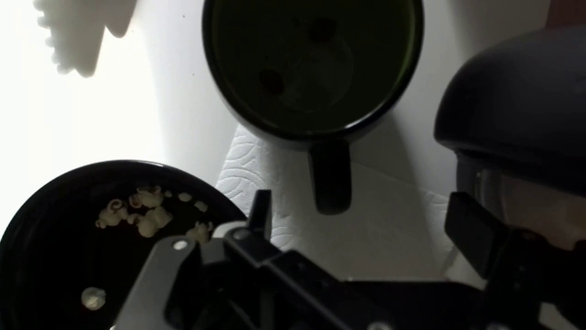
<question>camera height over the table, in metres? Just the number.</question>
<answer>0.247</answer>
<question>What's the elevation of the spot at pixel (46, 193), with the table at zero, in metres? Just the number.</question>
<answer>0.054</answer>
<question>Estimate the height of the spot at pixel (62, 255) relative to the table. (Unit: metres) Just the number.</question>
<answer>0.025</answer>
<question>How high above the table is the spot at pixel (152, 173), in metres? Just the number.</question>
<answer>0.053</answer>
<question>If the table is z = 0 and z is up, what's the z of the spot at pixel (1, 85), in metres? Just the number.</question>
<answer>0.000</answer>
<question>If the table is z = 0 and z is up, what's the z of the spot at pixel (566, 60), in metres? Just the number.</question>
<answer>0.155</answer>
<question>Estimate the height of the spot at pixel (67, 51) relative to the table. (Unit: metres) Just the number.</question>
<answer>0.000</answer>
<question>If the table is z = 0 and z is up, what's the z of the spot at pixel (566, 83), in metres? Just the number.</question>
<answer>0.159</answer>
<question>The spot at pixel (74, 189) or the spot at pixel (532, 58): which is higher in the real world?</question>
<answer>spot at pixel (532, 58)</answer>
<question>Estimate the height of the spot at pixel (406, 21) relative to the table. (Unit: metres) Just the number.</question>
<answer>0.105</answer>
